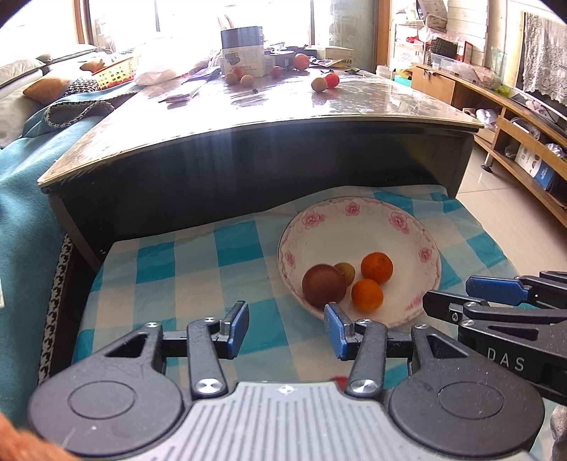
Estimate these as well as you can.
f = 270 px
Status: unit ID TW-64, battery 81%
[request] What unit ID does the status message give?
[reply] TW-64
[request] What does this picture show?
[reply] It shows a bowl of round, fruit-like items on a blue and white checked surface, with black gripper parts in front and a shiny-topped counter behind.
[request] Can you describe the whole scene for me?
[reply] A large pale bowl with a patterned rim sits on a blue and white checked surface, holding a few round, fruit-like items in dark red, orange and brown. Black gripper parts reach in from the bottom and right edges. Behind the bowl is a dark-sided table or counter with a shiny top and more small round items on it, with windows further back and wooden shelving to the right.
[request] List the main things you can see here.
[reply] A bowl of round fruit-like items, a checked cloth-like surface, black gripper parts, a shiny-topped table or counter, cushions and wooden shelving.
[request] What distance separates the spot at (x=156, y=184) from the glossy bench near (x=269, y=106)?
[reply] roughly 0.162 metres
